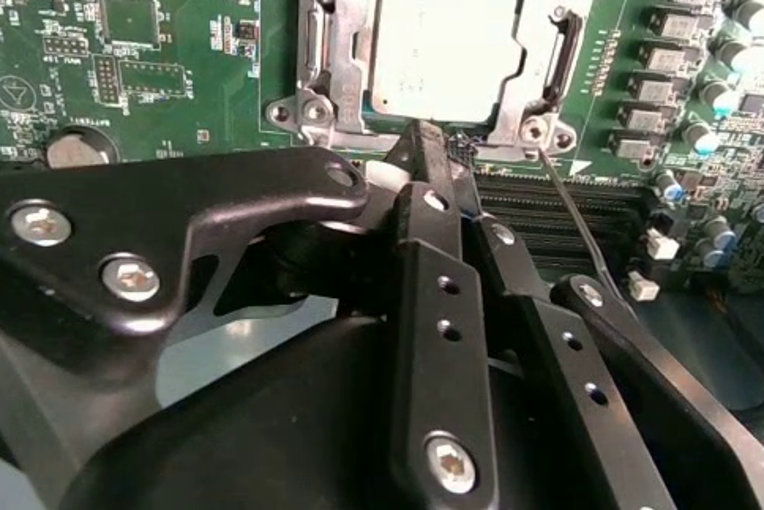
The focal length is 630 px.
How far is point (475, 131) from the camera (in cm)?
20.1
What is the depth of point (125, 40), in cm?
18.9
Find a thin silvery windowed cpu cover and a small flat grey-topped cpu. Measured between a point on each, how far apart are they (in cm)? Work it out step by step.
Thin silvery windowed cpu cover: pixel (351, 63), depth ≈ 18.6 cm
Small flat grey-topped cpu: pixel (447, 49), depth ≈ 18.4 cm
Offset in the image plane ≈ 2.9 cm
Depth offset = 18.6 - 18.4 = 0.2 cm
Straight-line distance = sqrt(offset in the image plane^2 + depth offset^2) = sqrt(2.9^2 + 0.2^2) = 2.9 cm
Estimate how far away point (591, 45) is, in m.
0.19
